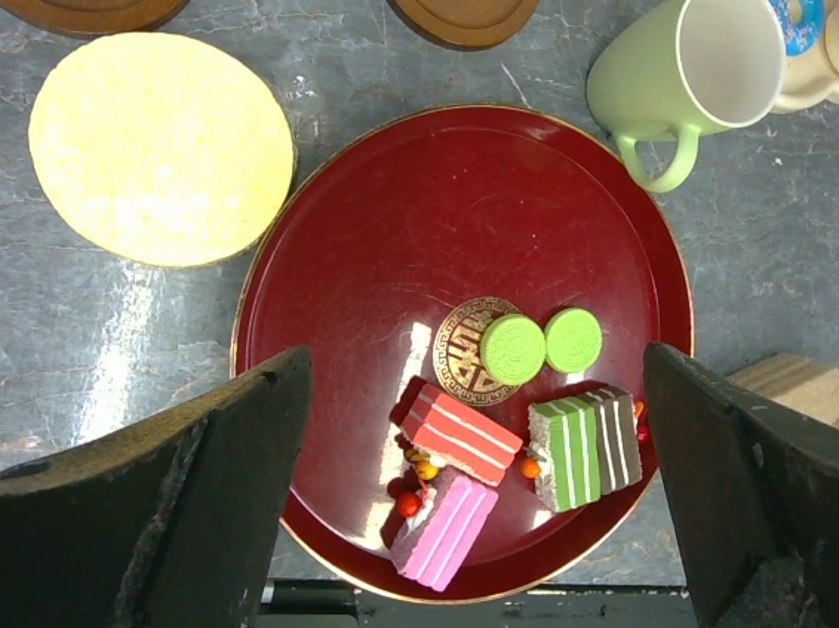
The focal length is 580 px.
Suppose the pink slice at (445, 530) gets towed away from the green mug. Which side of the pink slice at (445, 530) is at the back, left or right? Right.
With the least rotation, the arm should get the green slice at (586, 448) off the edge of the image. Should the camera yaw right or left? Left.
If your eyes travel up the frame, which of the green mug or the red slice at (464, 434) is the final one they meet? The green mug.
If a robot that mixes up left and right were told to grab the one on the left in this view, which of the pink slice at (445, 530) or the green mug would it grab? The green mug.
If this photo were mirrored left-to-right, would the yellow disc then appear to the left of the green slice at (586, 448)? No.
Pick the item nearer the photo's left edge: the red slice at (464, 434) or the yellow disc? The yellow disc.
